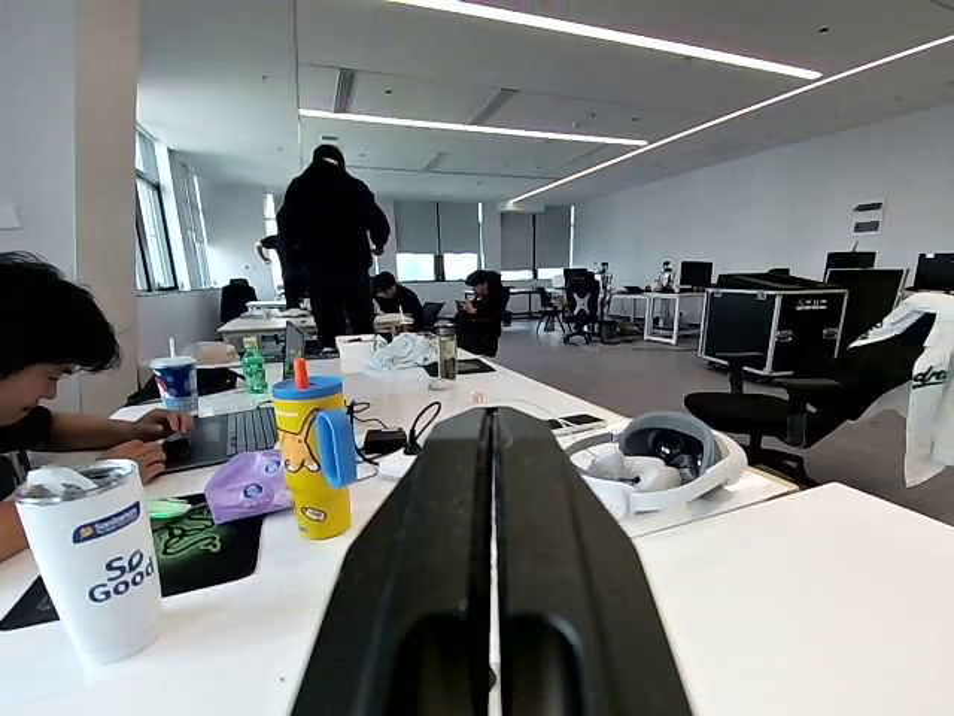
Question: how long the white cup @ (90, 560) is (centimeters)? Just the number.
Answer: 17.2

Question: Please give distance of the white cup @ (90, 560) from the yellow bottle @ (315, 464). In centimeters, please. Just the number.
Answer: 23.1

